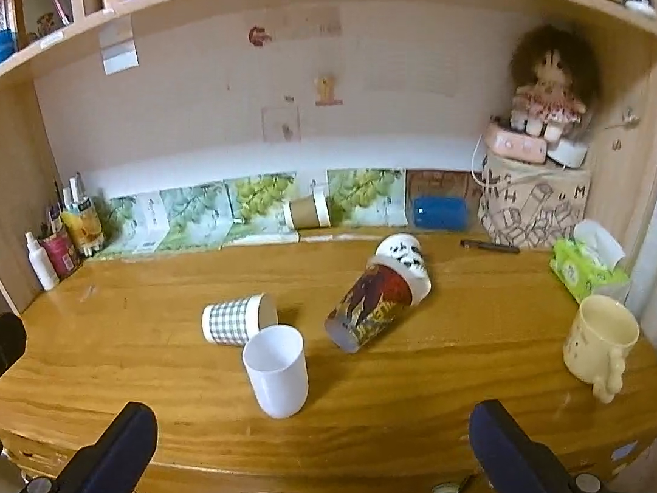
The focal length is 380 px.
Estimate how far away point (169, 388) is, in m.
0.443
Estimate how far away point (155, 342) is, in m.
0.513
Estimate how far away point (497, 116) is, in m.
0.599
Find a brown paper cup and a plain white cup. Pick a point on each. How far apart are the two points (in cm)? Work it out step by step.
Brown paper cup: at (381, 292), depth ~ 45.3 cm
Plain white cup: at (273, 358), depth ~ 38.3 cm
Difference across the image ~ 14.2 cm
Depth difference = 45.3 - 38.3 = 7.0 cm
Distance = sqrt(difference across the image**2 + depth difference**2) = sqrt(14.2**2 + 7.0**2) = 15.8 cm
